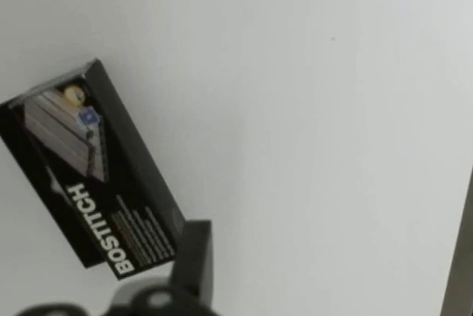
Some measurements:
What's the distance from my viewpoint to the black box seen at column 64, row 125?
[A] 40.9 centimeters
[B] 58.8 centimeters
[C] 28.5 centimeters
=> [C] 28.5 centimeters
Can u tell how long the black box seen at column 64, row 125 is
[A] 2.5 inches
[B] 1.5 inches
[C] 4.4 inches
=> [C] 4.4 inches
